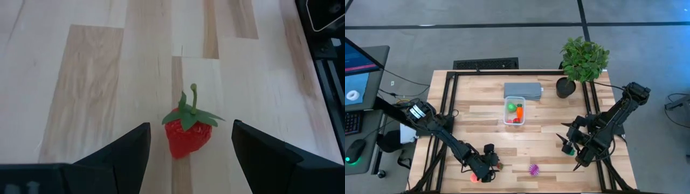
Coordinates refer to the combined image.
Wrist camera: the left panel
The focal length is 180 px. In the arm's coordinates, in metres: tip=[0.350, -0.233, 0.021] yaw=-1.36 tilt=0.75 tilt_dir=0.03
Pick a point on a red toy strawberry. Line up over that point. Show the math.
Red toy strawberry: at (185, 134)
Going straight down, the gripper lands at: (190, 129)
Offset right in the picture ~ -0.003 m
Offset up in the picture ~ -0.003 m
Picture right, in the arm's axes = (cos(yaw), sin(yaw)) = (cos(-1.36), sin(-1.36)) = (0.209, -0.978)
Picture up, in the arm's axes = (-sin(yaw), cos(yaw)) = (0.978, 0.209)
Move = offset right * picture right + offset up * picture up = -0.003 * (0.209, -0.978) + (-0.003) * (0.978, 0.209) = (-0.004, 0.002) m
New position = tip + move = (0.350, -0.233) + (-0.004, 0.002) = (0.346, -0.231) m
Length of the move = sqrt((-0.004)**2 + 0.002**2) = 0.004 m
Already lined up (within 0.02 m)? 0.004 < 0.02, so yes
